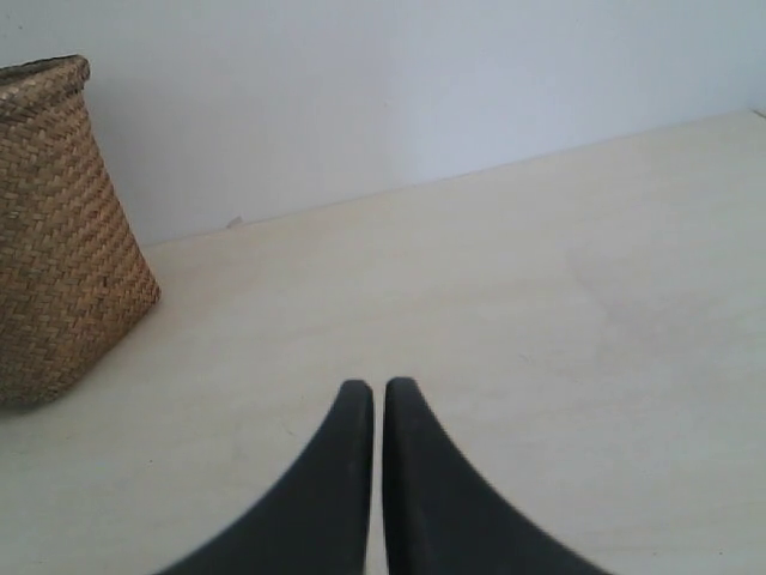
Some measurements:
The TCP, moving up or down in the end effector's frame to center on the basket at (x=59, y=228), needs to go 3 inches down.
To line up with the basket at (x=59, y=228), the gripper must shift left.
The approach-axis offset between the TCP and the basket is 14 inches.
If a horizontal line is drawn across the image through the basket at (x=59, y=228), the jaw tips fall below it.
